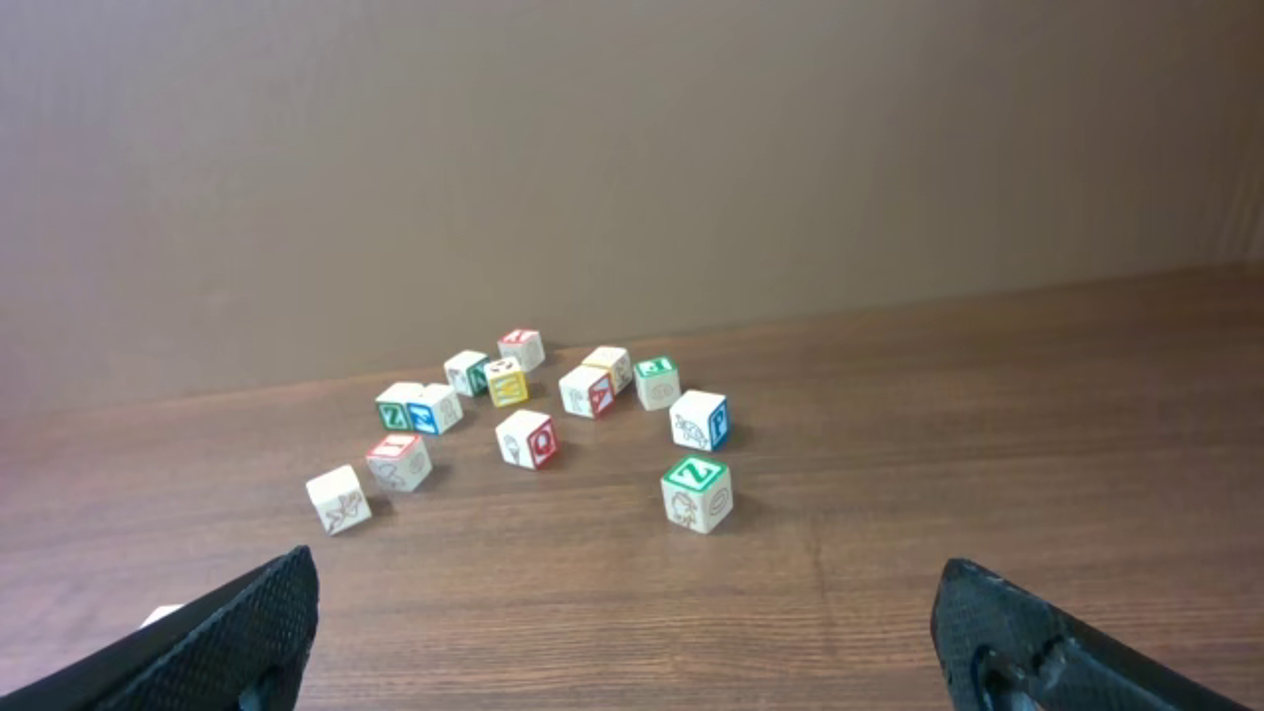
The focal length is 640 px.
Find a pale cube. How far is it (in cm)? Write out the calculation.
Pixel: (524, 433)
Opposite edges: (519, 410), (534, 468)
Size in pixels = √((534 - 519)² + (468 - 410)²) = 60 px
Actual size ≈ 4.3 cm
Distance = focal length × actual size / size in pixels = 640 × 4.3 / 60 = 45.9 cm
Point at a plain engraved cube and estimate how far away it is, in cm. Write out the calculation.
Pixel: (696, 480)
Opposite edges: (698, 457), (698, 532)
Size in pixels = 532 - 457 = 75 px
Actual size ≈ 4.4 cm
Distance = focal length × actual size / size in pixels = 640 × 4.4 / 75 = 37.5 cm
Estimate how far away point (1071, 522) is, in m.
0.34
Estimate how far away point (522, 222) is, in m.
0.60
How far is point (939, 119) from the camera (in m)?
0.54
